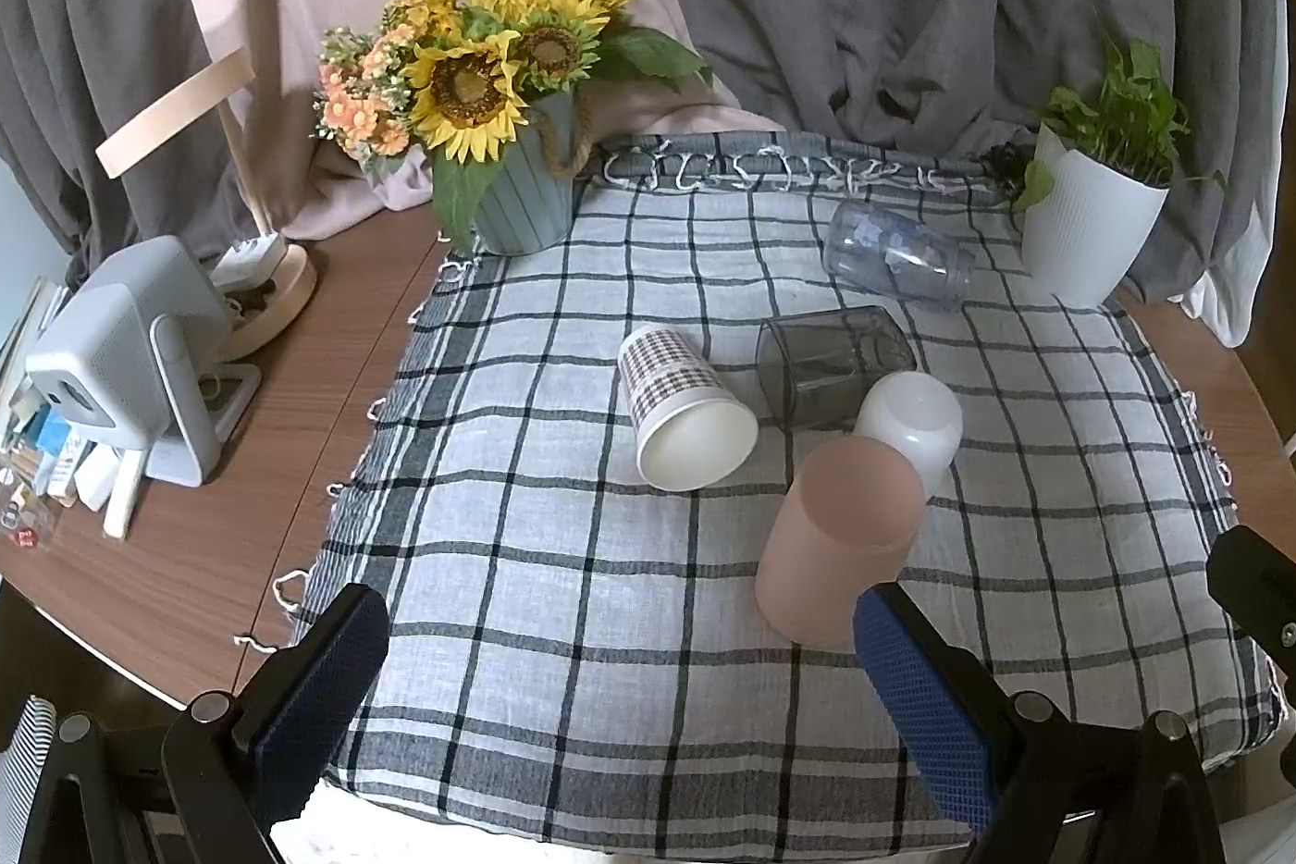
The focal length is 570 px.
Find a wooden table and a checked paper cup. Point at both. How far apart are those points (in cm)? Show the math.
Wooden table: pixel (277, 447), depth: about 42.6 cm
Checked paper cup: pixel (684, 410), depth: about 30.8 cm
Offset in the image plane: about 33.1 cm
Depth offset = 42.6 - 30.8 = 11.8 cm
Straight-line distance = sqrt(offset in the image plane^2 + depth offset^2) = sqrt(33.1^2 + 11.8^2) = 35.1 cm
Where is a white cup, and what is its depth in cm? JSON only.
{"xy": [910, 424], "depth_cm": 28.7}
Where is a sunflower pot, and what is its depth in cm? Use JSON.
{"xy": [526, 197], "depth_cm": 47.9}
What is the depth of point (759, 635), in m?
0.290
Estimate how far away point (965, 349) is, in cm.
39.9
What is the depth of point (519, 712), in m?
0.277
